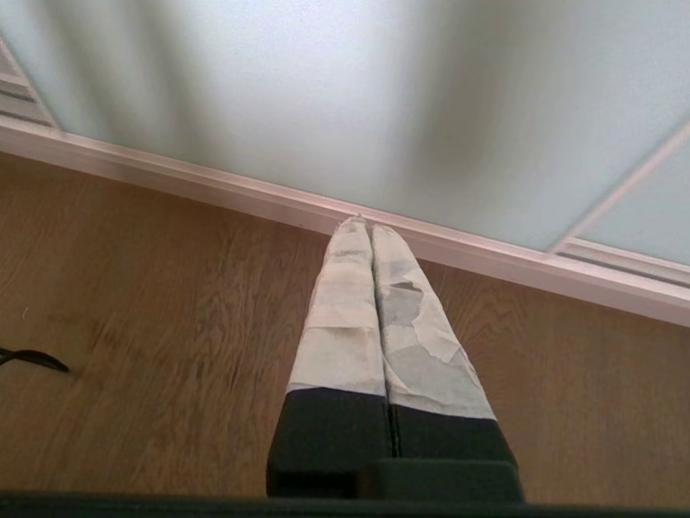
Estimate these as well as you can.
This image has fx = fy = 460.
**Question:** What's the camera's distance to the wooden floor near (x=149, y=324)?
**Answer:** 70.8 centimeters

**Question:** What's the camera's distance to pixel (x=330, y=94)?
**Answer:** 54.6 centimeters

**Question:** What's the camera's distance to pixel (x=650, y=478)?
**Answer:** 70.5 centimeters

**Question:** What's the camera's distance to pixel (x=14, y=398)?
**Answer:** 63.9 centimeters

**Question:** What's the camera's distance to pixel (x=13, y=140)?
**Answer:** 77.5 centimeters

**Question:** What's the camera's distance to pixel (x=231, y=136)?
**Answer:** 65.4 centimeters

